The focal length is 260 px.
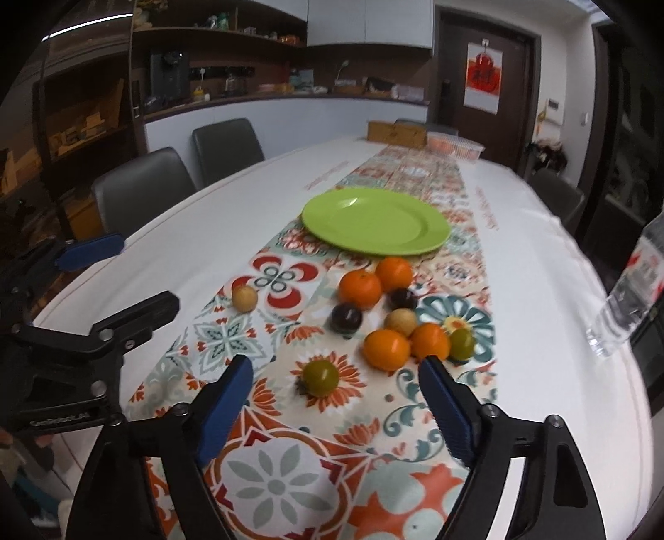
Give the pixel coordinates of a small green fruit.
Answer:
(462,343)

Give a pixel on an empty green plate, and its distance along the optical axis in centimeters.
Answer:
(376, 220), 37.5 centimeters

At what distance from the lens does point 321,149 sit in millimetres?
831

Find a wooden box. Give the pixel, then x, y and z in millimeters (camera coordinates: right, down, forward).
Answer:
[396,132], at (260, -656, 931)

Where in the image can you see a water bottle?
(631, 291)

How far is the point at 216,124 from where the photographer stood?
0.904 meters

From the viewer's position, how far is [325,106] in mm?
1737

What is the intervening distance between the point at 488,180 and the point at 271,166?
68.2 centimetres

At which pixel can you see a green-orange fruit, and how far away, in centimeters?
(320,377), 16.7 centimeters

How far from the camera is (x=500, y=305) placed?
0.250 meters

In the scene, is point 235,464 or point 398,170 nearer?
point 235,464

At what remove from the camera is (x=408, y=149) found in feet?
3.002

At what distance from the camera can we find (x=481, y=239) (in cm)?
36.3

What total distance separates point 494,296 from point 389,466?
0.735ft

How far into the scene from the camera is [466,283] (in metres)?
0.278

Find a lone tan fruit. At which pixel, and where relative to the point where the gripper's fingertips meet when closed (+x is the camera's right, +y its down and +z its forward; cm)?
(244, 298), offset (-8.6, -2.5, 9.8)

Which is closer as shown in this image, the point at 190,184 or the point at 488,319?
the point at 488,319

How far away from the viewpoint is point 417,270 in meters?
0.293

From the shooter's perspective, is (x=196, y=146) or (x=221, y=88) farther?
(x=221, y=88)

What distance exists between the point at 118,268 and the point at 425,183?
25.62 inches

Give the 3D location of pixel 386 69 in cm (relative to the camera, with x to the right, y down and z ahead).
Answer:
(42.6, -183.4, 156.9)

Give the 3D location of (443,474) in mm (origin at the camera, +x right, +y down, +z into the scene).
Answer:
(72, 127, 127)

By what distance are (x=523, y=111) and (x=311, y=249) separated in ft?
8.415
